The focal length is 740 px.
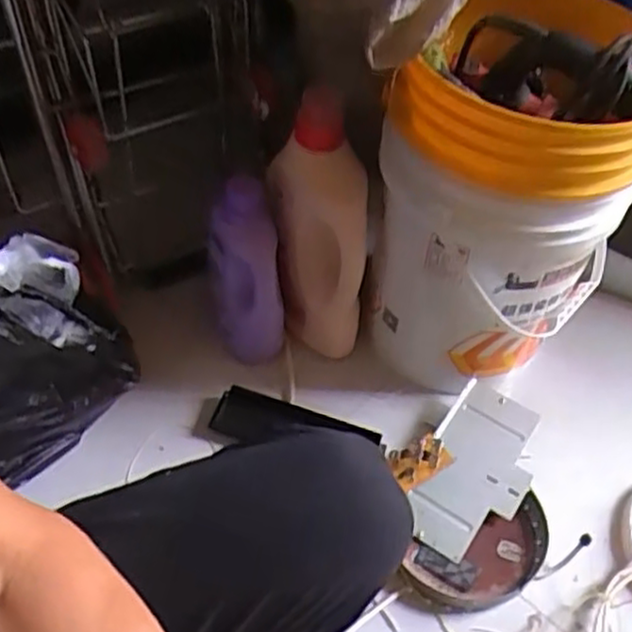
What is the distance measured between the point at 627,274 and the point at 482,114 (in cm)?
57.5

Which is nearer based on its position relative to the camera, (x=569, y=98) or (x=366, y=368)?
(x=569, y=98)

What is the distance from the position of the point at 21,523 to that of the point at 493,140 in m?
0.547

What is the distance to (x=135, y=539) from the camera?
0.452 meters

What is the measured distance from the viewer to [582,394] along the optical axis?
1118 millimetres

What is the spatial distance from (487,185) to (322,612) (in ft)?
1.536

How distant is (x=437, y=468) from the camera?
0.923 metres

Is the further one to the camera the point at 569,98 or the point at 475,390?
the point at 475,390

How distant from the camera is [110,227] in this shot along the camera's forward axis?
1.031 meters

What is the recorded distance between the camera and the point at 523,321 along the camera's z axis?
93.5 centimetres

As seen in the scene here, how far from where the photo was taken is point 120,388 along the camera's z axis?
0.930 meters

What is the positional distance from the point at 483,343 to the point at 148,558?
637 millimetres

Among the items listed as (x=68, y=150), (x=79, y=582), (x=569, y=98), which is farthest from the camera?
(x=68, y=150)

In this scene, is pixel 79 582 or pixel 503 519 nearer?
pixel 79 582

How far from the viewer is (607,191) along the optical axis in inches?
29.94

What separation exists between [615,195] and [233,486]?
53.1 centimetres

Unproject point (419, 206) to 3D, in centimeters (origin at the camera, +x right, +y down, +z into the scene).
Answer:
(11.5, -12.2, 83.0)

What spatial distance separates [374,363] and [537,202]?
409 mm

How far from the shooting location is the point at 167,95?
3.422 ft

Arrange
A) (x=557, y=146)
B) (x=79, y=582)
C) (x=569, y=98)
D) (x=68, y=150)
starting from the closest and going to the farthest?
(x=79, y=582) → (x=557, y=146) → (x=569, y=98) → (x=68, y=150)

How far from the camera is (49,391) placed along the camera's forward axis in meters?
0.872

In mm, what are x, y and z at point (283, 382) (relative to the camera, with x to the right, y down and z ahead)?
(-47, 96, 1069)

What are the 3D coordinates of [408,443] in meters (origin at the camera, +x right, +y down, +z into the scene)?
(0.119, 0.163, 0.943)
